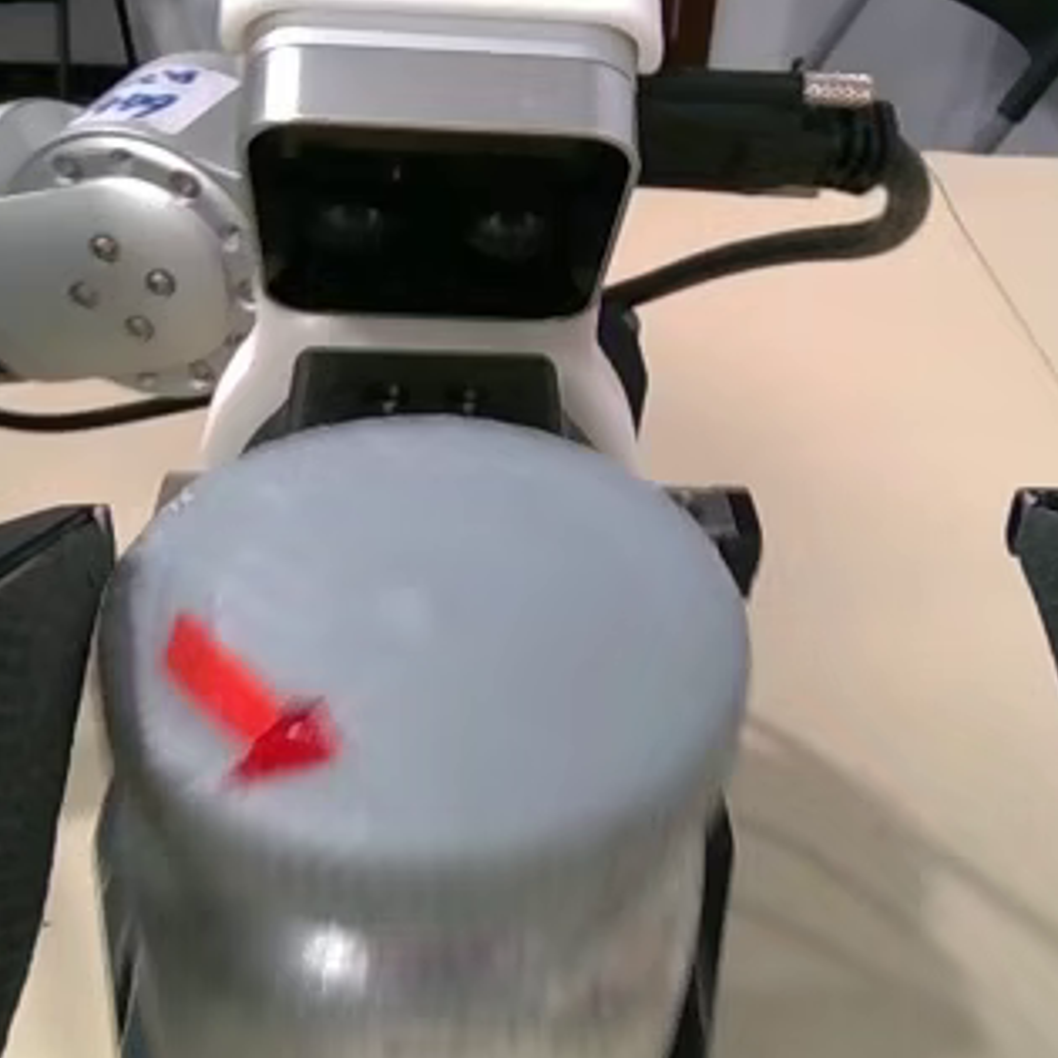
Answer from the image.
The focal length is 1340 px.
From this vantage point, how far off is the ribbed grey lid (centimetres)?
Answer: 9.6 centimeters.
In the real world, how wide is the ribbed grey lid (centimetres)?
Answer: 4.6 centimeters.
